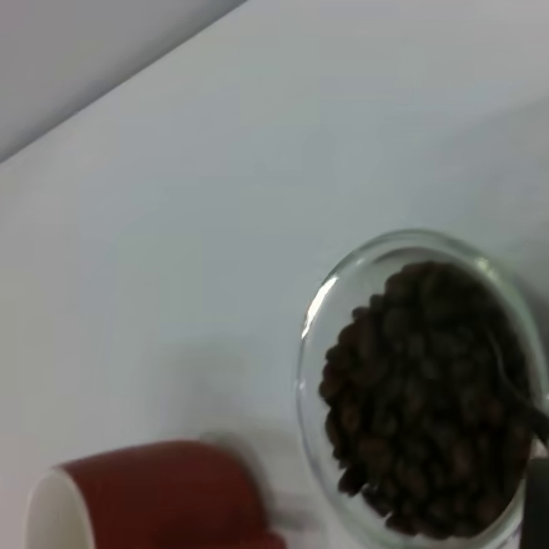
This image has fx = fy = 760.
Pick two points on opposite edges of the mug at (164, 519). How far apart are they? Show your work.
Actual span ≈ 11.0 cm
Edge pixels: (26, 519), (266, 519)
Span in the image = 266 - 26 = 240 px
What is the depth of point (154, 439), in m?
0.449
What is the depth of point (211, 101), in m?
0.418
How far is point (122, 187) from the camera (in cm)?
49.3
